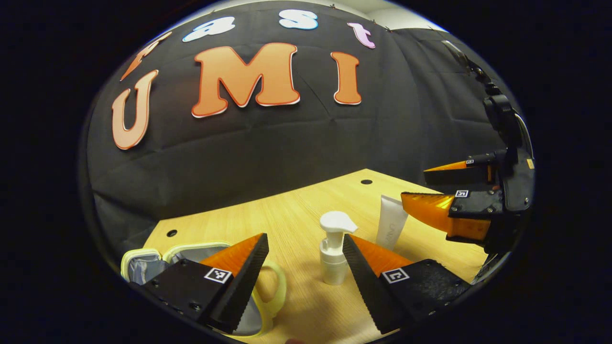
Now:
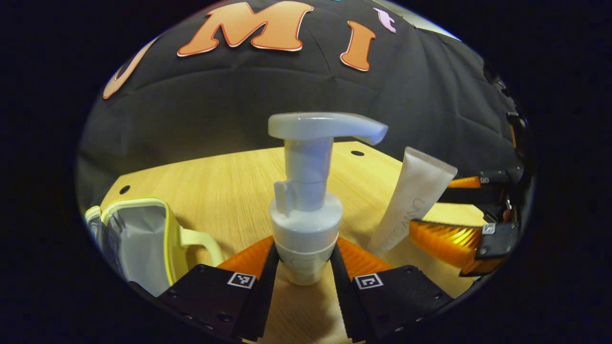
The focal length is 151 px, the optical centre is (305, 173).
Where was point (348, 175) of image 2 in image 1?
[358, 204]
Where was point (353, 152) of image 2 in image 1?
[362, 182]
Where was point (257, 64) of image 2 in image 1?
[268, 122]
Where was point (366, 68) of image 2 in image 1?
[358, 100]
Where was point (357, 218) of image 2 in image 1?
[367, 238]
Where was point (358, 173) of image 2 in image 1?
[367, 201]
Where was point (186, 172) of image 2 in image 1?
[227, 216]
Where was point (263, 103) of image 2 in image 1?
[281, 155]
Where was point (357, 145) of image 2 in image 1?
[366, 172]
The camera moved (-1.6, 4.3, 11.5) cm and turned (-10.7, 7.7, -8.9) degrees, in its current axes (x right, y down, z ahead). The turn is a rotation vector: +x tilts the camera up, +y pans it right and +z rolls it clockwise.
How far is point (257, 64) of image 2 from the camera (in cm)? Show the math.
Match in image 1: (268, 122)
Lens distortion: too large to triangulate
Depth ≈ 30.7 cm
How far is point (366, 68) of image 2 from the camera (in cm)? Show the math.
Match in image 1: (358, 100)
Lens distortion: too large to triangulate
Depth ≈ 45.3 cm
